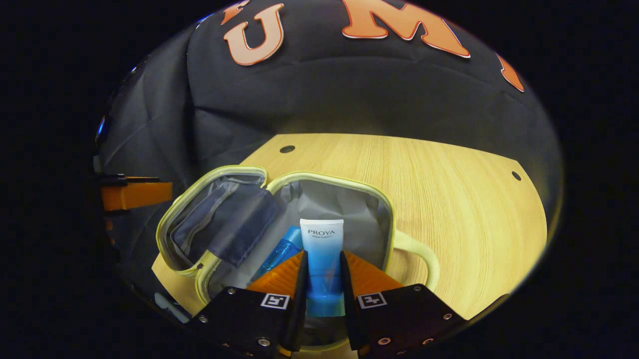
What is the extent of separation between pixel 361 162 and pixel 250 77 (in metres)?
0.501

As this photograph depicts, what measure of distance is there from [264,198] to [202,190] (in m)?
0.206

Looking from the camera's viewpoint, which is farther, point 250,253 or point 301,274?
point 250,253

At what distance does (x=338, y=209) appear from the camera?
28.1 centimetres

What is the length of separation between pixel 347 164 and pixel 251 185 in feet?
0.797

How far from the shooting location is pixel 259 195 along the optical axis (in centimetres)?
25.2

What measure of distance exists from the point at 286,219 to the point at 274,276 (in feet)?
0.621

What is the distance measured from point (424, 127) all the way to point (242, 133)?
0.711m

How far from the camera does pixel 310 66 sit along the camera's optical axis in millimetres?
335

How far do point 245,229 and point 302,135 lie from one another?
472 mm

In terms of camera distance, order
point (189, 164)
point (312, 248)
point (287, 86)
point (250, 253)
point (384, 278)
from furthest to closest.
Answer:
point (189, 164) > point (287, 86) > point (250, 253) > point (312, 248) > point (384, 278)

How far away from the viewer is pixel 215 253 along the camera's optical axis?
175 millimetres

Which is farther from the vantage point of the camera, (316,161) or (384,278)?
(316,161)

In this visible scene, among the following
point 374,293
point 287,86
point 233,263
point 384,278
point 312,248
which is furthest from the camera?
point 287,86

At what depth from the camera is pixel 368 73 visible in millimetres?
313

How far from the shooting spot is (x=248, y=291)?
65mm

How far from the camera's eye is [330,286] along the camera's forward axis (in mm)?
103

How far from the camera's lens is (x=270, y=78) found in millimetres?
391

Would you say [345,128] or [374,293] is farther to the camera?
[345,128]

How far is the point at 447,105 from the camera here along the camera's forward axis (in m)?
0.296

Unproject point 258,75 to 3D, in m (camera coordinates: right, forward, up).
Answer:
(-0.211, 0.385, 0.411)

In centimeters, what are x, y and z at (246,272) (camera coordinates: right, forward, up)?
(-12.2, 20.1, -16.0)

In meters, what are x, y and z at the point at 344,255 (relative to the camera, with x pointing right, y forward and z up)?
(0.019, 0.131, -0.072)
